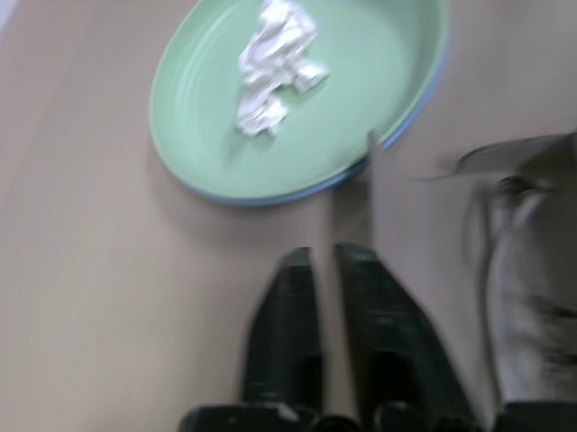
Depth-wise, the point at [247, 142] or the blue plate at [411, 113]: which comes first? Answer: The blue plate at [411, 113] is closest.
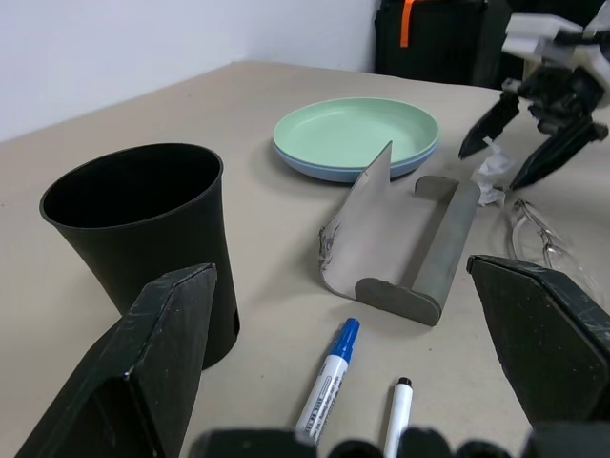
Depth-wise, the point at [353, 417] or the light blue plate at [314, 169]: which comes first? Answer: The point at [353, 417] is closest.
